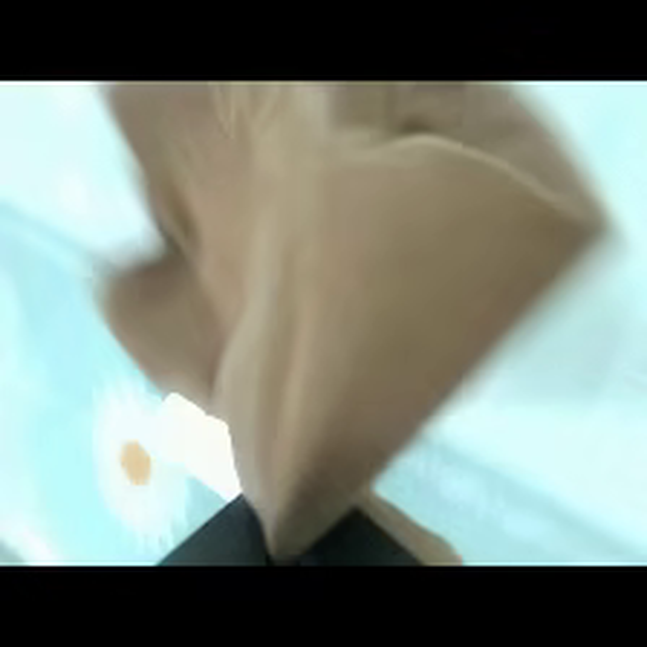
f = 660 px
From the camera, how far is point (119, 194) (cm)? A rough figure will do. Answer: 46 centimetres
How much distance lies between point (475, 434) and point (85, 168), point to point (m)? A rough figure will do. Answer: 0.34 metres
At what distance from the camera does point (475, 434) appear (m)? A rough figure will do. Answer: 0.31 metres
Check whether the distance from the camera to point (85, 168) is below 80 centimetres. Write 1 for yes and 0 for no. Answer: 1
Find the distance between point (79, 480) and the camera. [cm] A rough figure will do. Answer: 57 centimetres
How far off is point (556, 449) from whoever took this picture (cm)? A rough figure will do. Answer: 28 centimetres
